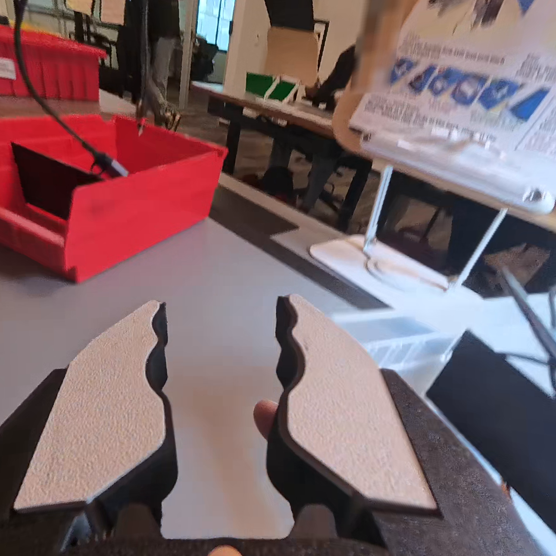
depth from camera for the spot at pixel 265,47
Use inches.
About 205.8 inches.

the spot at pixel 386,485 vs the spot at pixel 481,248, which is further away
The spot at pixel 481,248.

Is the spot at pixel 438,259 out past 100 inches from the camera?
No.

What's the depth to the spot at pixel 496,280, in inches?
About 92.6 inches.

